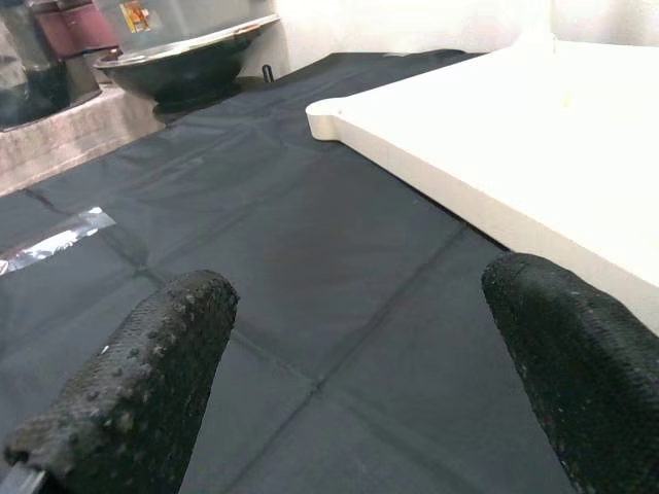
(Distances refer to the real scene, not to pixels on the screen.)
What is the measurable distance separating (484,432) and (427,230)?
167mm

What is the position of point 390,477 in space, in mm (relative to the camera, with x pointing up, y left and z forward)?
(-97, -25, 173)

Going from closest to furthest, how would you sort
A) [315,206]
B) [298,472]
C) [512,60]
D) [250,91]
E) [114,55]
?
[298,472], [315,206], [512,60], [250,91], [114,55]

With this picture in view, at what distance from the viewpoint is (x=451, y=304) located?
0.25 meters

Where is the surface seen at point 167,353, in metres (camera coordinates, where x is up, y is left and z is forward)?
(-0.017, 0.027, 0.068)

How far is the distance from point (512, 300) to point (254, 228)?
11.81 inches

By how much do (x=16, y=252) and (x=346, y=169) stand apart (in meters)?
0.35

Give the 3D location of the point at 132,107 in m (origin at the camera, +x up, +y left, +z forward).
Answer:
(0.369, 0.528, 1.105)

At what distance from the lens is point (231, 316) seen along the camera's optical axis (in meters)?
0.10

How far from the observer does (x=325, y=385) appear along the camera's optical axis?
0.22 m

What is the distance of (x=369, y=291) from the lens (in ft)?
0.89

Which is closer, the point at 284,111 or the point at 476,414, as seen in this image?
the point at 476,414

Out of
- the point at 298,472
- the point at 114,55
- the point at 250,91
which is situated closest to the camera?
the point at 298,472

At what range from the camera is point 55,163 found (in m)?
1.02

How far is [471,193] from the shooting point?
1.013 feet

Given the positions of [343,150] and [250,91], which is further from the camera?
[250,91]

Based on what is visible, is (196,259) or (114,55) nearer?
(196,259)

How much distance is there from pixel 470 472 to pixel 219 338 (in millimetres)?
133

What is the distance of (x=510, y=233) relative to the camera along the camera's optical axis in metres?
0.29

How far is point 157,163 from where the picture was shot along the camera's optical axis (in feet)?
1.86

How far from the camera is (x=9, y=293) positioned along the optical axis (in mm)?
355

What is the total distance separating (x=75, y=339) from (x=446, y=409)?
9.77 inches

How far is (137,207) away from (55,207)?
0.14 metres
